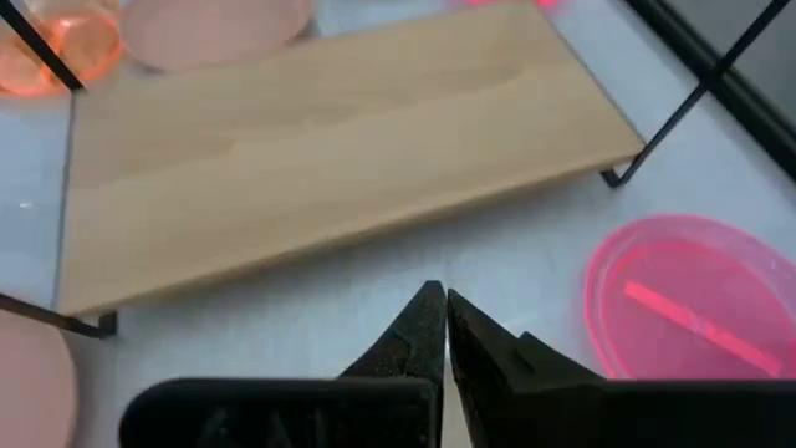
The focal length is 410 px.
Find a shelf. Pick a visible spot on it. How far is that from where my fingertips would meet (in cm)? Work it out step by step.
Where the fingertips would meet: at (437, 297), depth ≈ 10.9 cm
Shelf: at (336, 148), depth ≈ 28.6 cm
Forward = object depth − fingertip depth = 28.6 − 10.9 = 17.7 cm
Right of the fingertips ≈ -5.4 cm
Down from the fingertips ≈ -7.5 cm
Distance = √(forward² + right² + down²) = √(17.7² + (-5.4)² + (-7.5)²) = 20.0 cm
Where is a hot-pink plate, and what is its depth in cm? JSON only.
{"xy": [697, 310], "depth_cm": 27.1}
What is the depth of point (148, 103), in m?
0.310
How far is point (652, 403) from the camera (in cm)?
3.6
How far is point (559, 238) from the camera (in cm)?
29.9
